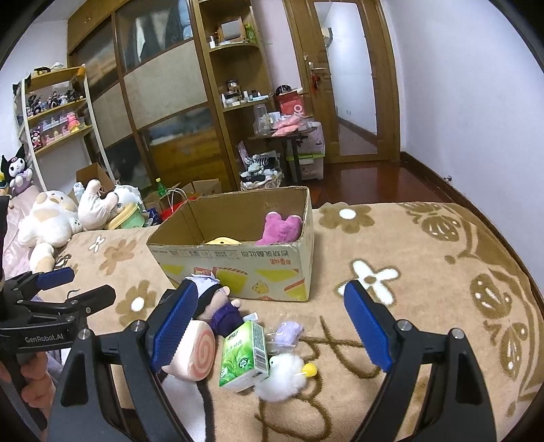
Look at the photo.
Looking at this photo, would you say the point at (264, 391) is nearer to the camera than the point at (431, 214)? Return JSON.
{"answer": true}
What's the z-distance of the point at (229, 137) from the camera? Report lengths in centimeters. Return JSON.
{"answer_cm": 127.0}
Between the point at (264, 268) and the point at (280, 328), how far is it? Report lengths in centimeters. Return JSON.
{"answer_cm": 8.0}
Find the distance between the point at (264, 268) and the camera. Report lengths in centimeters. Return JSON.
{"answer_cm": 25.6}
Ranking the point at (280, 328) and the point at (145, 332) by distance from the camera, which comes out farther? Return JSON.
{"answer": "point at (280, 328)"}
